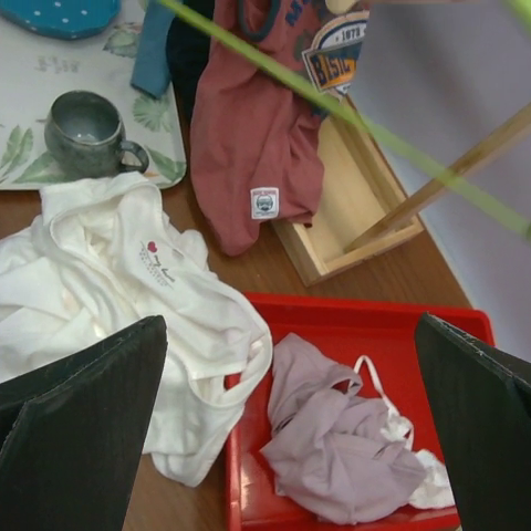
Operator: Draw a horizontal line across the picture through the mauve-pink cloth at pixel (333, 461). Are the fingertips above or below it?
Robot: The fingertips appear above the mauve-pink cloth at pixel (333, 461) in the picture.
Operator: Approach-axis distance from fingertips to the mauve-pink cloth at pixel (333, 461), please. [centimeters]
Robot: 8 centimetres forward.
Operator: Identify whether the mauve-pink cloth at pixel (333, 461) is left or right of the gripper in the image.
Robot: Right, I think.
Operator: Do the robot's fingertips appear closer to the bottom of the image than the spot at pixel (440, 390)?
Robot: No.
